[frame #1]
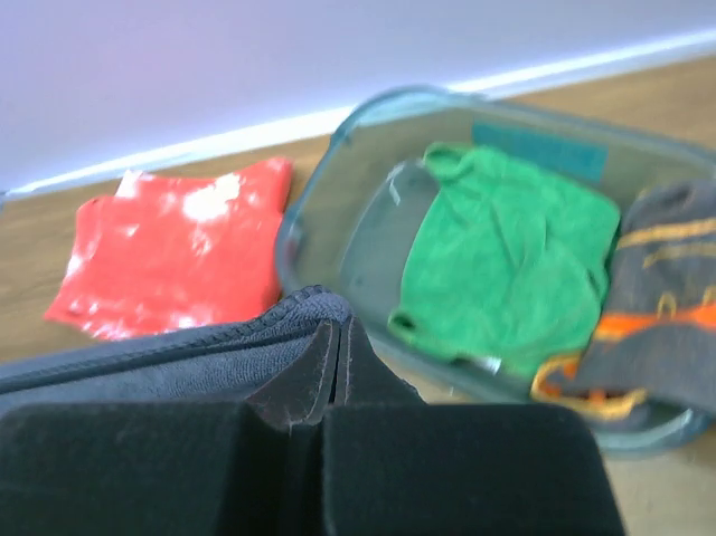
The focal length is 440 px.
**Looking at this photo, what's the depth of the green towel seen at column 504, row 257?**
394 millimetres

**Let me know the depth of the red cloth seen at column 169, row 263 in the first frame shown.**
514 millimetres

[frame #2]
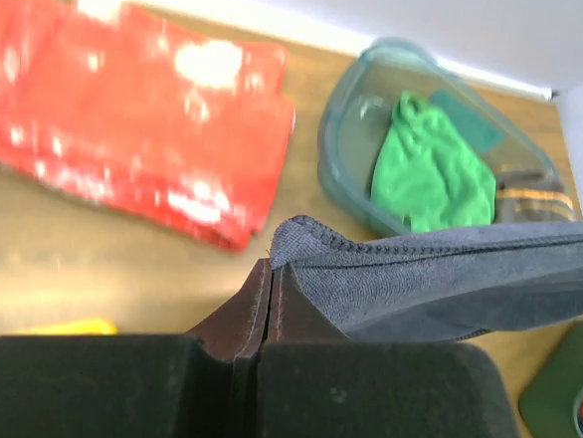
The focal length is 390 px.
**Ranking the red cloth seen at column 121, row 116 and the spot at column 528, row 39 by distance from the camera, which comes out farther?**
the spot at column 528, row 39

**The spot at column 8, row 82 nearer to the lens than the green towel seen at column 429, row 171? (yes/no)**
yes

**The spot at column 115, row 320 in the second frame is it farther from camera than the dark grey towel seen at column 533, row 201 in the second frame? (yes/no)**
no

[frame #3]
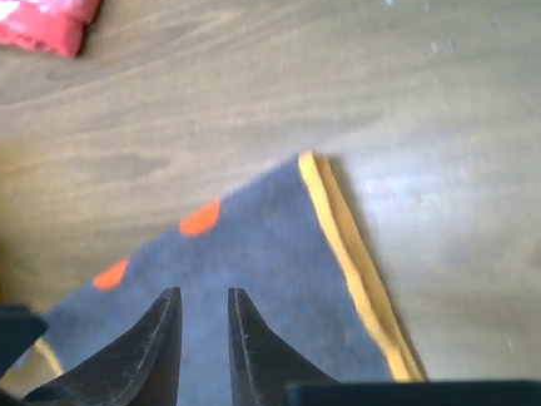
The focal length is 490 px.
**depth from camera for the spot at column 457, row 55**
223 millimetres

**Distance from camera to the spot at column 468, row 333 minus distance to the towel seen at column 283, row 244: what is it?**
-42 millimetres

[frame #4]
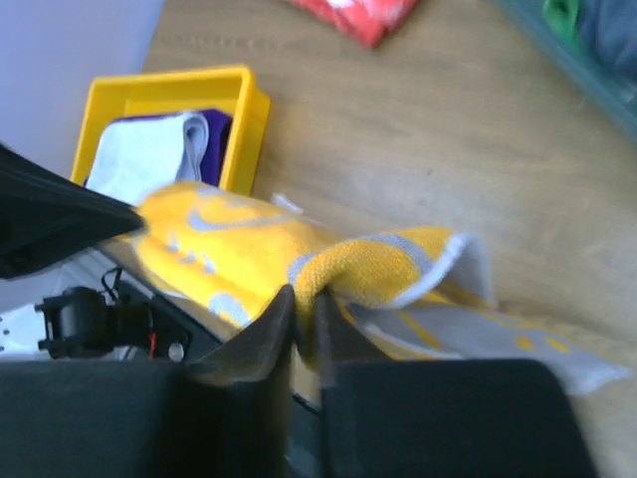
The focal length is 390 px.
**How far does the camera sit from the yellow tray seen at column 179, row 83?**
543 millimetres

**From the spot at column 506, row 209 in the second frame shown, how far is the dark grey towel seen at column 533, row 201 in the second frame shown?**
35 millimetres

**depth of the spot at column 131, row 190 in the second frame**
370 millimetres

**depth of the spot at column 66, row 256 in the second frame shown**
367 millimetres

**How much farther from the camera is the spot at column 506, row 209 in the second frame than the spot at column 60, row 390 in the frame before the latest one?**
465 millimetres

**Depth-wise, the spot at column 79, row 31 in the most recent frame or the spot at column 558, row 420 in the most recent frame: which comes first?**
the spot at column 558, row 420 in the most recent frame

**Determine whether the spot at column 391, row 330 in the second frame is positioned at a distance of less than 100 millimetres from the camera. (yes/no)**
no

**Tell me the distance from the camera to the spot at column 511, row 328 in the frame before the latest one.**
206 millimetres

